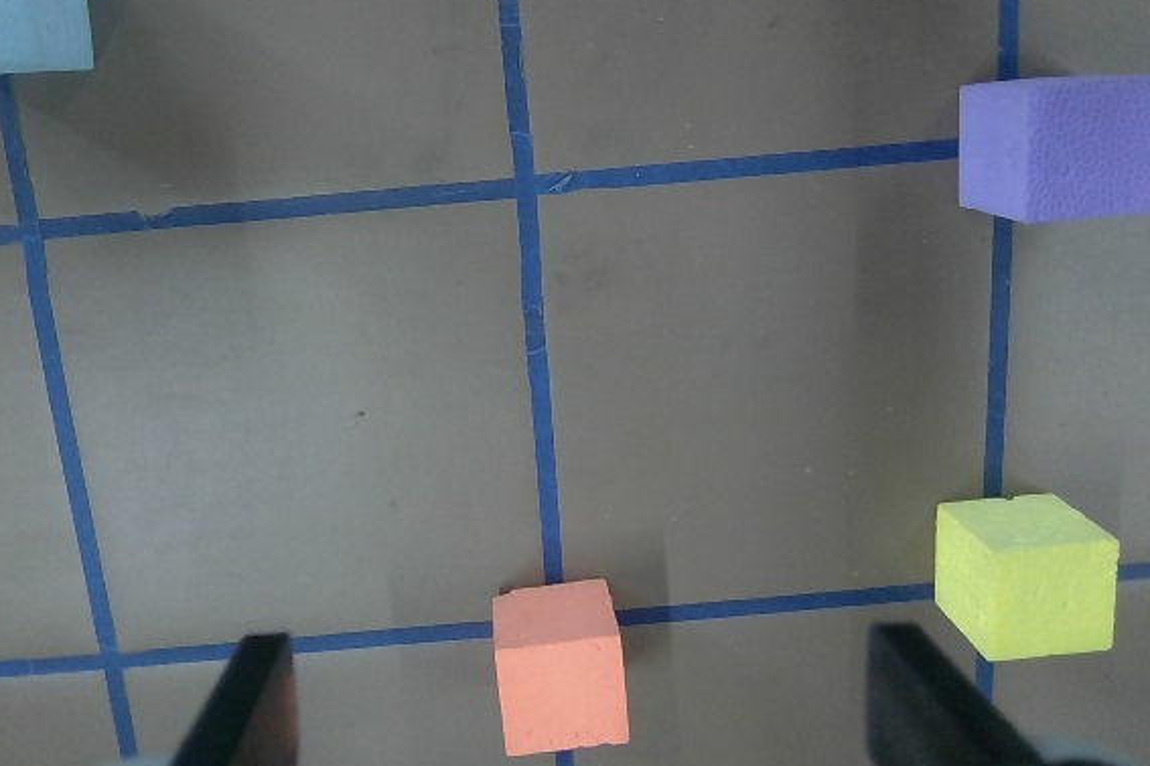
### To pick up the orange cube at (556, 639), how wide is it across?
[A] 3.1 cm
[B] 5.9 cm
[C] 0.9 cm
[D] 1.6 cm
B

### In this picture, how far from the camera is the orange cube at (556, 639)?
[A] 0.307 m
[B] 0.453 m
B

